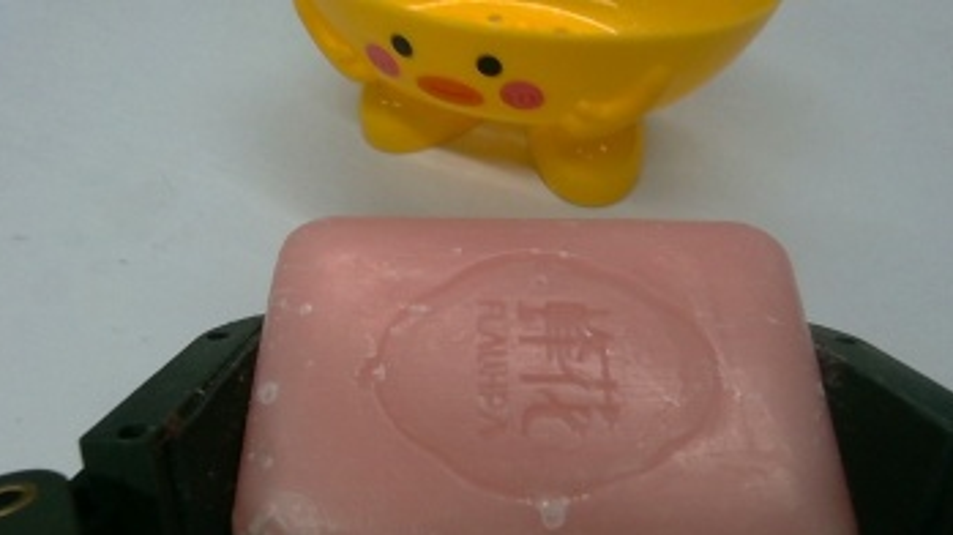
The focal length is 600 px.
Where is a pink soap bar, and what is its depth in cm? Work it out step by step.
Location: (539, 421)
Opposite edges: (252, 406), (823, 406)
Size in pixels = 823 − 252 = 571 px
Physical size ≈ 7.2 cm
Distance = focal length × physical size / size in pixels = 600 × 7.2 / 571 = 7.6 cm
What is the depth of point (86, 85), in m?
0.21
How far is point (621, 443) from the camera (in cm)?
7.1
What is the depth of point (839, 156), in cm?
17.2
